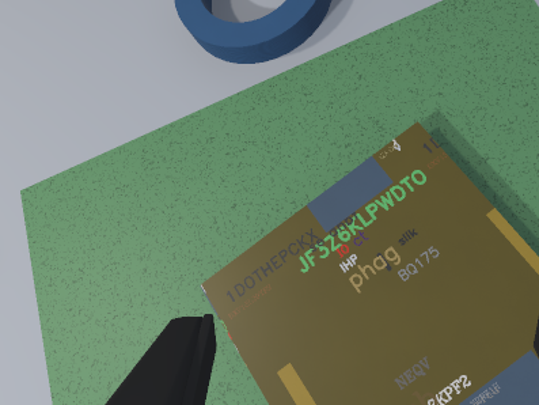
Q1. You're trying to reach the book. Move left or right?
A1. right

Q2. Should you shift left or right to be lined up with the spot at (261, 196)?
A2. left

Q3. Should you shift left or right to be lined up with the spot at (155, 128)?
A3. left

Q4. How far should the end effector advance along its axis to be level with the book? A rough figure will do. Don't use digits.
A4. seven inches

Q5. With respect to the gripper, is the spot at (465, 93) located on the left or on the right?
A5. right

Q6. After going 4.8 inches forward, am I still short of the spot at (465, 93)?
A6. yes

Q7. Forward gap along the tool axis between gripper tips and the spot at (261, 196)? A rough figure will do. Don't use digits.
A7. ten inches

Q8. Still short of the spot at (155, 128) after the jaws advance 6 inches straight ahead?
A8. yes

